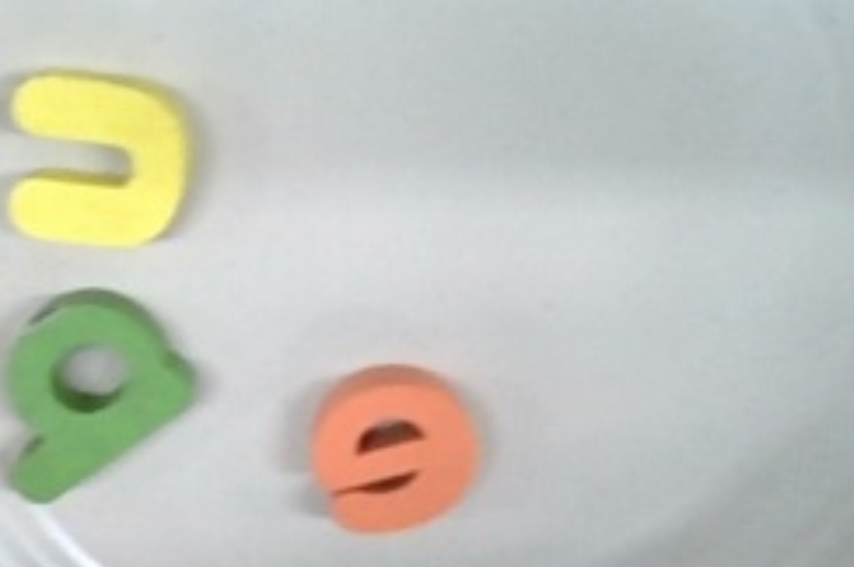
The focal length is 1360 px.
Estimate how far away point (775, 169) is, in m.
0.199
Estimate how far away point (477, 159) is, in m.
0.197
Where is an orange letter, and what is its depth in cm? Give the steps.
Location: (397, 446)
Opposite edges: (318, 482), (468, 414)
Size in pixels = √((468 - 318)² + (482 - 414)²) = 165 px
True size ≈ 2.5 cm
Distance from the camera = focal length · true size / size in pixels = 1360 · 2.5 / 165 = 20.6 cm
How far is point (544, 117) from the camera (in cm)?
19.5
